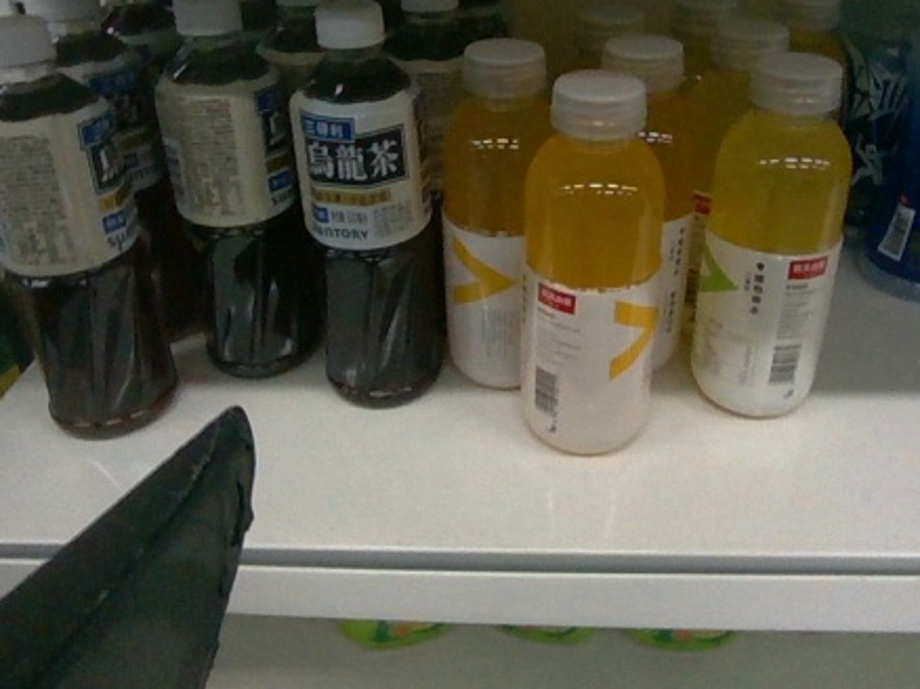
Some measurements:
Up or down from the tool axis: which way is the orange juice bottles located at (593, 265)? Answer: down
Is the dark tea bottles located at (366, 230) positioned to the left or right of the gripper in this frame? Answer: left
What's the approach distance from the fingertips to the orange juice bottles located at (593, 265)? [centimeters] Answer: approximately 23.5 cm
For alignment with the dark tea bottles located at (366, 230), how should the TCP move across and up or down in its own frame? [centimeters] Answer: 8.5 cm left, then 12.4 cm down
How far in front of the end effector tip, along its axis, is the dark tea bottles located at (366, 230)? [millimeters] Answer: approximately 268 mm
